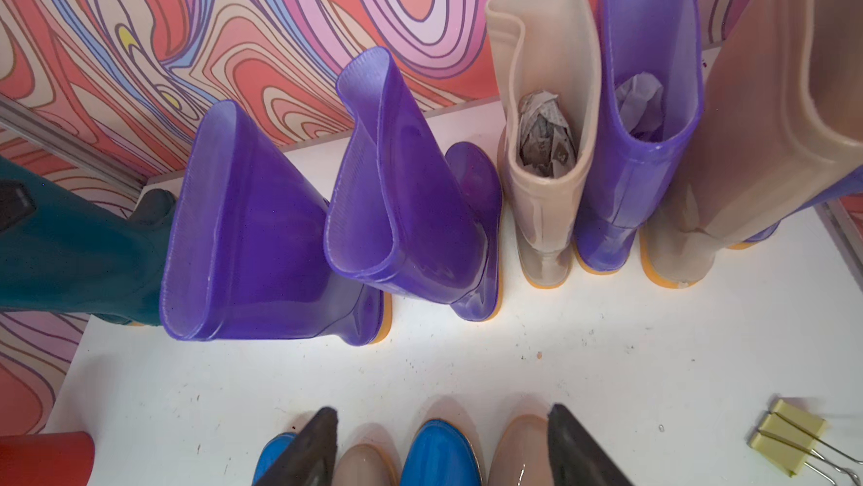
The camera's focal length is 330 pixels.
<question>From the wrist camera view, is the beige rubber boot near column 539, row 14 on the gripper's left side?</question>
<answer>no</answer>
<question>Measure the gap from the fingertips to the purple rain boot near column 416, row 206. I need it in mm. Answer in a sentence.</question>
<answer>The distance from the fingertips to the purple rain boot near column 416, row 206 is 133 mm.</answer>
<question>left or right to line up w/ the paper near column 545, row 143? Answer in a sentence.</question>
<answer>With the gripper as reference, the paper near column 545, row 143 sits to the right.</answer>
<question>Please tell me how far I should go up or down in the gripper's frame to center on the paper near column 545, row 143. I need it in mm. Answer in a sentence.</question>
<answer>The up/down offset of the paper near column 545, row 143 from the tool axis, in the gripper's frame, is 33 mm up.</answer>
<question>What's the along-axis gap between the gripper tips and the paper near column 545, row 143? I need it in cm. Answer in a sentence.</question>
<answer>The along-axis distance from the fingertips to the paper near column 545, row 143 works out to 20.5 cm.</answer>
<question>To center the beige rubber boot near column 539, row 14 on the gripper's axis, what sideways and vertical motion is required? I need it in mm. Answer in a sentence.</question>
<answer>In the gripper's frame, pointing the fingers straight at the beige rubber boot near column 539, row 14 calls for a shift of 66 mm right and 116 mm up.</answer>
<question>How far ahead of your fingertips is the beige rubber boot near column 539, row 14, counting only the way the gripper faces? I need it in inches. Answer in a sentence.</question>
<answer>To be level with the beige rubber boot near column 539, row 14, the gripper must still advance 8.3 in.</answer>
